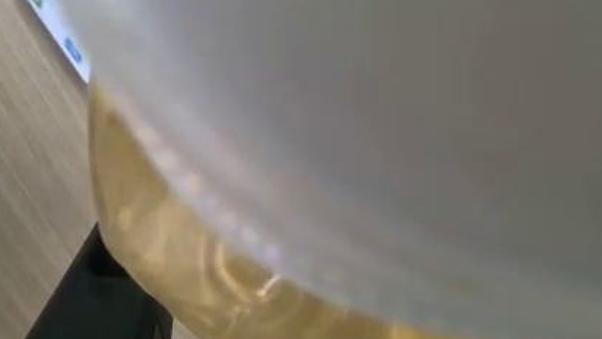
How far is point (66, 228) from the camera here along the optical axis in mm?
319

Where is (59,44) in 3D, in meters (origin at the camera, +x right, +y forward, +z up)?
(-0.161, 0.303, 0.083)

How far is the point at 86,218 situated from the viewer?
0.327 m

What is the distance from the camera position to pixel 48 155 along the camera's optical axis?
1.038 feet

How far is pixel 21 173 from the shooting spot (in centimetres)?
30.6

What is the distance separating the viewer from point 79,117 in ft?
1.076

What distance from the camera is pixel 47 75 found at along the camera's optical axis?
0.319 m

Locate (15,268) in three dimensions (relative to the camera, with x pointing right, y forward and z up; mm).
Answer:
(-187, 300, -65)

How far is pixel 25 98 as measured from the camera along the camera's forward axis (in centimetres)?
31.0

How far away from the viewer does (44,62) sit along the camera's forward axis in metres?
0.318

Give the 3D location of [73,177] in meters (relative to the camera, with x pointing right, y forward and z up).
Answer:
(-0.160, 0.324, -0.006)

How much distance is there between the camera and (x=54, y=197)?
31.7 cm

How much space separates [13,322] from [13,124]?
0.130 m
